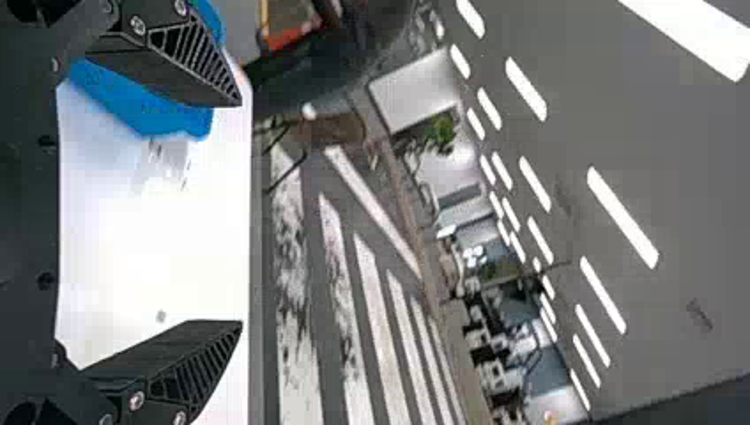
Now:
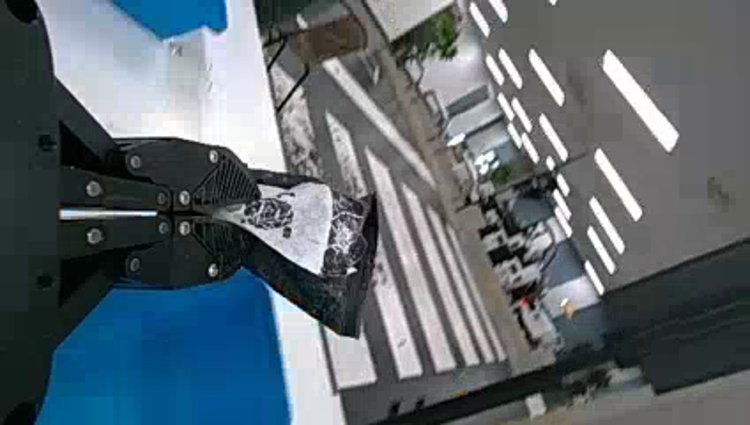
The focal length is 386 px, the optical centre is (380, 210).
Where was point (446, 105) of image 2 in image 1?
[439, 197]
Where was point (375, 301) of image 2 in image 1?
[343, 400]
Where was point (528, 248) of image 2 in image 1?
[511, 351]
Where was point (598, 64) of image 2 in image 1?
[584, 179]
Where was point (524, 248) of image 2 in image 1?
[507, 350]
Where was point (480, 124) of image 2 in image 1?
[471, 219]
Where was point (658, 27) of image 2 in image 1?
[637, 153]
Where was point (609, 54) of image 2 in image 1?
[593, 171]
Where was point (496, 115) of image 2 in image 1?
[486, 212]
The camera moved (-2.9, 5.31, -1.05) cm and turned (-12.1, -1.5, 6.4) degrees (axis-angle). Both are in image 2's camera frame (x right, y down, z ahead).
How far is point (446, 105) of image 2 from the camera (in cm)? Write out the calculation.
Same point in image 1: (439, 197)
Lens distortion: small
Corrected for the turn = (439, 197) rotated by (12.1, 1.5, -6.4) degrees = (445, 106)
Shift in x = 445 − 446 = -1 px, too small to triangulate
Depth ≈ 725.9 cm
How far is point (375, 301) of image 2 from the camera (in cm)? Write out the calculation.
Same point in image 1: (343, 400)
Lens distortion: small
Corrected for the turn = (343, 400) rotated by (12.1, 1.5, -6.4) degrees = (371, 309)
Shift in y = 309 − 301 = 8 px, too small to triangulate
Depth ≈ 252.0 cm
